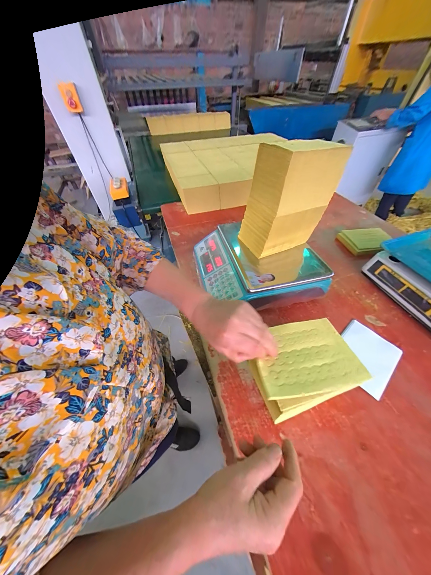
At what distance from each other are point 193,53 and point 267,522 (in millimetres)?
2704

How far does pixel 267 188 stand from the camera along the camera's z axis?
1.413 ft

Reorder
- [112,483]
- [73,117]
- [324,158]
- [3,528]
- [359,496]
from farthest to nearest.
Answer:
[73,117] > [324,158] > [359,496] > [112,483] > [3,528]

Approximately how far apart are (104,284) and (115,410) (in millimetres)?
140

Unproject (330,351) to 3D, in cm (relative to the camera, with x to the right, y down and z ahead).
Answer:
(19.3, 10.8, 32.3)

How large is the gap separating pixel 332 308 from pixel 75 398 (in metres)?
0.581

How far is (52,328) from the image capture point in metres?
0.151

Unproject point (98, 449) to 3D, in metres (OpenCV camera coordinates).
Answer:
(-0.111, 0.153, 0.181)

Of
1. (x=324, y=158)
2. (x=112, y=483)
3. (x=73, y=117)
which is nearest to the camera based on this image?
(x=112, y=483)

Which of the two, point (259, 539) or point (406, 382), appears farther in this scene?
point (406, 382)

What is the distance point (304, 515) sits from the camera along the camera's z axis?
0.283m

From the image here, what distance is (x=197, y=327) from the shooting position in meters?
0.312

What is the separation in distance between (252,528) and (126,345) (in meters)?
0.218

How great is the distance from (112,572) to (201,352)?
2.636ft

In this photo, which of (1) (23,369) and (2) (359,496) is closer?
(1) (23,369)

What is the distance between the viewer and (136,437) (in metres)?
0.255

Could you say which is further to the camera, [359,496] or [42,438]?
[359,496]

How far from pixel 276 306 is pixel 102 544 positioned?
1.593 ft

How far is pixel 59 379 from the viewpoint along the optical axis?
0.152 m

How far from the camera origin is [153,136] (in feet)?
5.489

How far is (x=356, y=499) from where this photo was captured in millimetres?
294

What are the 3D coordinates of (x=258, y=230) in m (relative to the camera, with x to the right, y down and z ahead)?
(0.112, -0.149, 0.499)

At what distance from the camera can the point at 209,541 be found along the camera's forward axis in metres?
0.179
